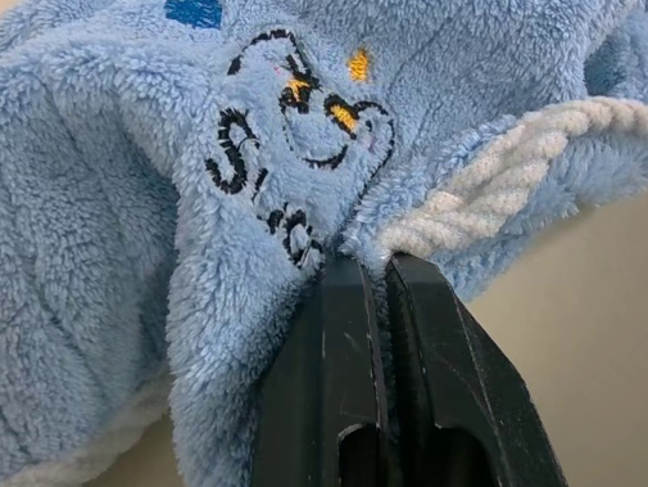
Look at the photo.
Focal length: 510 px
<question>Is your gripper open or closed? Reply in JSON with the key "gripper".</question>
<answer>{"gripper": "closed"}</answer>
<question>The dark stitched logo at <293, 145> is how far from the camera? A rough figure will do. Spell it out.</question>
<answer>Nine centimetres</answer>
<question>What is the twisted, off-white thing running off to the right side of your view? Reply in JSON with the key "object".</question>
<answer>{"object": "rope"}</answer>
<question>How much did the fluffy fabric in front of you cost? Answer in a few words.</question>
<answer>Can't tell from the photo.</answer>
